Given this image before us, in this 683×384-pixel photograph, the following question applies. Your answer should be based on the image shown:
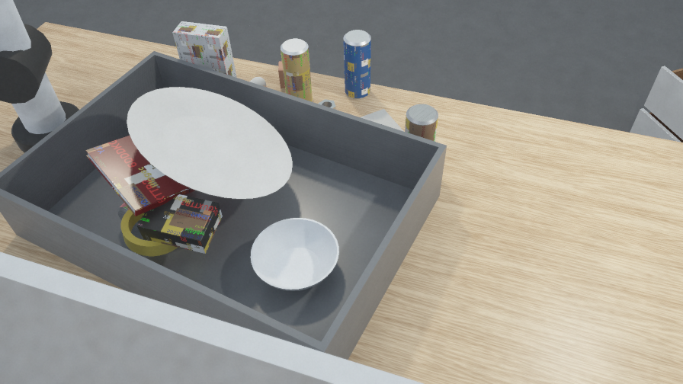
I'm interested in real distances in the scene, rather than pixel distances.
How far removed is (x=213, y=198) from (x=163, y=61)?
0.303 meters

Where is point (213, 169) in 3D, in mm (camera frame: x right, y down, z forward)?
(-196, -35, 900)

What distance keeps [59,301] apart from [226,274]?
44.6 centimetres

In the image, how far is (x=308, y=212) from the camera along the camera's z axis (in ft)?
3.269

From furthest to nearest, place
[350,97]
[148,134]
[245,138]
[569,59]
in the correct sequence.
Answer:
[569,59], [350,97], [245,138], [148,134]

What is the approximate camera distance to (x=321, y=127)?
103.1 centimetres

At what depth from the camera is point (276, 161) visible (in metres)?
0.972

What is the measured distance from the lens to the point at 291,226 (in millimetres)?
938

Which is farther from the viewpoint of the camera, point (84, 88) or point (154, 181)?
point (84, 88)

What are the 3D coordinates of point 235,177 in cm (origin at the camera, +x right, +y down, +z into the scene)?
(-16.4, -2.3, 91.0)

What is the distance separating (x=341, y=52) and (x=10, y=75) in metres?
1.576

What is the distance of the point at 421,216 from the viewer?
935 millimetres

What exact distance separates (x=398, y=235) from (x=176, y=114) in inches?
16.37

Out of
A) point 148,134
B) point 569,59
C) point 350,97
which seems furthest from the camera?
point 569,59

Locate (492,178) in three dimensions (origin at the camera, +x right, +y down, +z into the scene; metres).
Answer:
(0.268, -0.024, 1.043)

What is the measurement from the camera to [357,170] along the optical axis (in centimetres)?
106.2

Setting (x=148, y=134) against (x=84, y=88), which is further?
(x=84, y=88)

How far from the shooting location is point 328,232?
0.917m

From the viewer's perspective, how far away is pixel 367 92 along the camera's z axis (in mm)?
1197

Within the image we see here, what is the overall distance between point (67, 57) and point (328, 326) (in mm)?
923

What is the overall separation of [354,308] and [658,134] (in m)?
1.498

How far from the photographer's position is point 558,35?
8.058ft

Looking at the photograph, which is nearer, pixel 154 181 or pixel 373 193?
pixel 154 181
